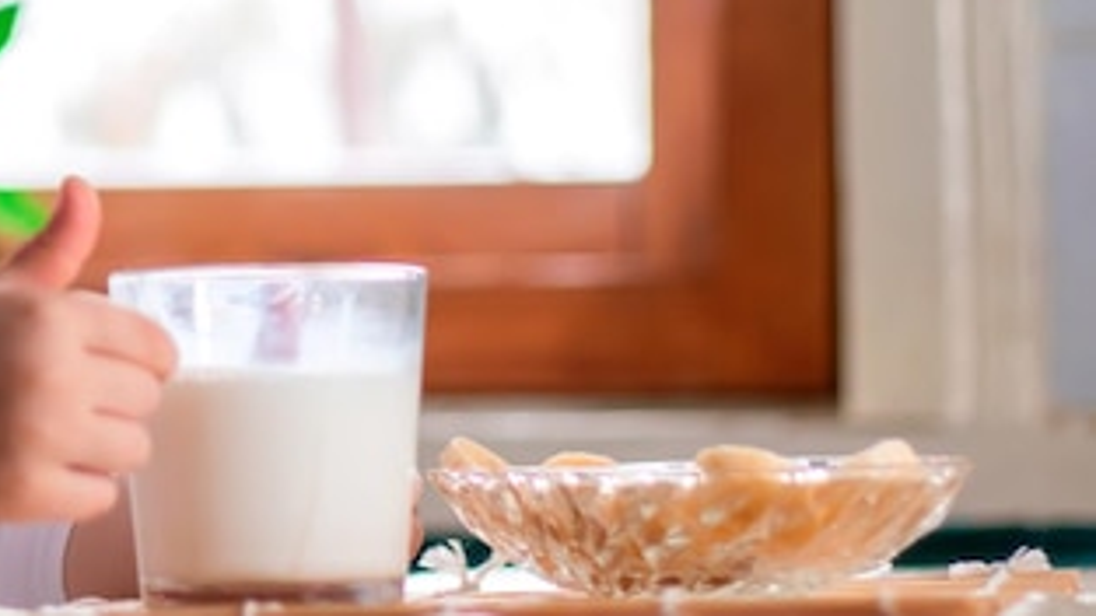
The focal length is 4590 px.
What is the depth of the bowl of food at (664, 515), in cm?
116.4
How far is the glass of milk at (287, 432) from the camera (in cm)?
115.9
